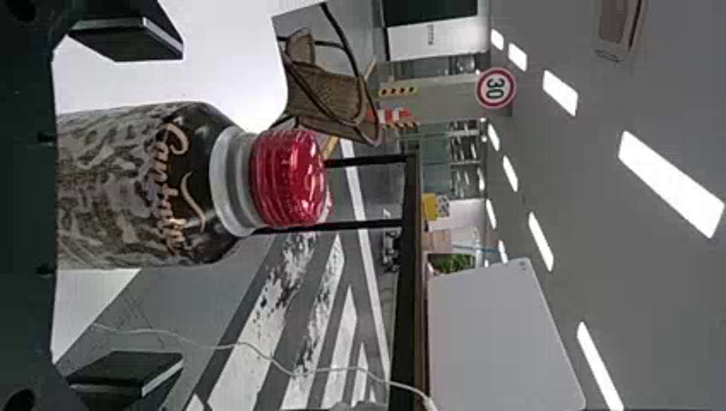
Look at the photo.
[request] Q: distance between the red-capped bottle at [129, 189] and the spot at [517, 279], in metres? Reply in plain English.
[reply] Measured point to point, the red-capped bottle at [129, 189] and the spot at [517, 279] are 0.81 meters apart.
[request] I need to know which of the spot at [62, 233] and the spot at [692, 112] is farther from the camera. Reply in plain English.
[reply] Of the spot at [62, 233] and the spot at [692, 112], the one with the larger depth is the spot at [692, 112].
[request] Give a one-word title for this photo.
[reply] Bottle
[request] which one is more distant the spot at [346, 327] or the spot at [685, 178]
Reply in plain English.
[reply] Of the two, the spot at [346, 327] and the spot at [685, 178], the farther is the spot at [346, 327].
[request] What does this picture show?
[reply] A sideways view from a gripper shows a dark patterned bottle with a red cap in a large indoor space with a wicker chair, striped floor markings and ceiling lights.
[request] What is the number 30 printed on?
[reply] A round sign with a red border
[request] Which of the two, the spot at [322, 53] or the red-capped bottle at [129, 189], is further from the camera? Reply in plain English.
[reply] In terms of distance to the camera, between the spot at [322, 53] and the red-capped bottle at [129, 189] the larger belongs to the spot at [322, 53].
